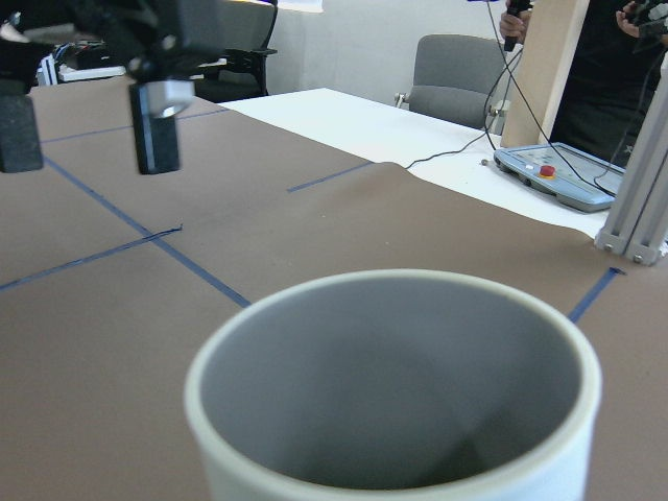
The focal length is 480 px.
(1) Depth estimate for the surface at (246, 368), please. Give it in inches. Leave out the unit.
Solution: 4.6
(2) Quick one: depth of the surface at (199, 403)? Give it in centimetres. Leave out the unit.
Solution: 10.0
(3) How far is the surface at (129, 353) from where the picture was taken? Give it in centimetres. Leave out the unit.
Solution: 39.1
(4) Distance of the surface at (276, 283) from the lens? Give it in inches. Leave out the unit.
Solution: 19.4
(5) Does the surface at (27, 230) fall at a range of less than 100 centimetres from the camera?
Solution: yes
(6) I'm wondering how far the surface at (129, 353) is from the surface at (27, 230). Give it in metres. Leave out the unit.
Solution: 0.266
